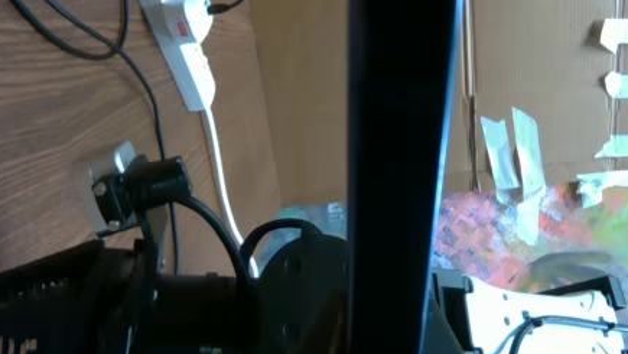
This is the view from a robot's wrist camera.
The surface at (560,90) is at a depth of 933 mm.
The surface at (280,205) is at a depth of 1060 mm.
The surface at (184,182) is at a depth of 248 mm.
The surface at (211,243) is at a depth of 647 mm.
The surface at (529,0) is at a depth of 876 mm.
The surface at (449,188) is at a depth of 1041 mm.
